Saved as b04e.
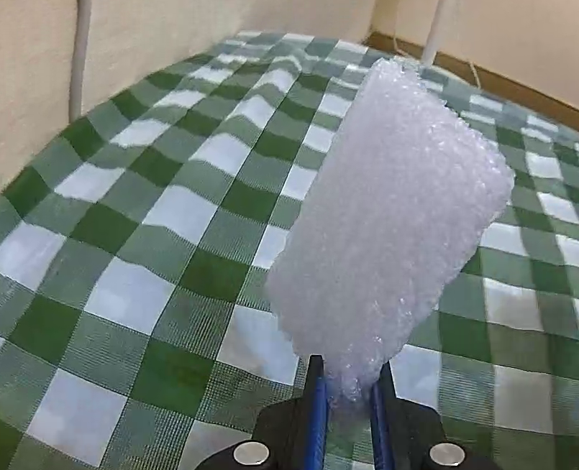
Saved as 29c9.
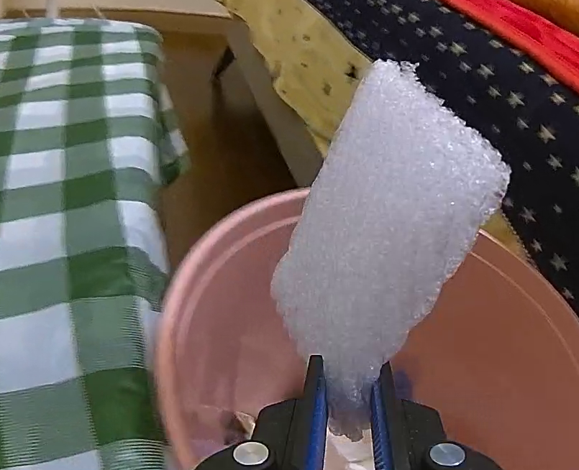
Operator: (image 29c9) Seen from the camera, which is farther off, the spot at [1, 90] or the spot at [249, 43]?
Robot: the spot at [249, 43]
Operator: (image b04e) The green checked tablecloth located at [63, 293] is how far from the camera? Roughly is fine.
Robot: 175 mm
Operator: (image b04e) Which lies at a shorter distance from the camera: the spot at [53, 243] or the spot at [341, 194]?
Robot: the spot at [341, 194]
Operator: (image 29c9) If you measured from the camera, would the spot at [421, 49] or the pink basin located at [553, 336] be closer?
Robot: the pink basin located at [553, 336]
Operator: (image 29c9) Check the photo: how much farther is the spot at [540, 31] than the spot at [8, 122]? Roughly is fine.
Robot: 72 mm
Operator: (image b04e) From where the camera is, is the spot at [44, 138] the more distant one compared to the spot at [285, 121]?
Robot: nope
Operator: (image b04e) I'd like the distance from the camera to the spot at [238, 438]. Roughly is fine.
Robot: 148 mm
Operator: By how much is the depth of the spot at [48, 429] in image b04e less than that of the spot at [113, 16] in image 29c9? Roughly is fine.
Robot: 1086 mm
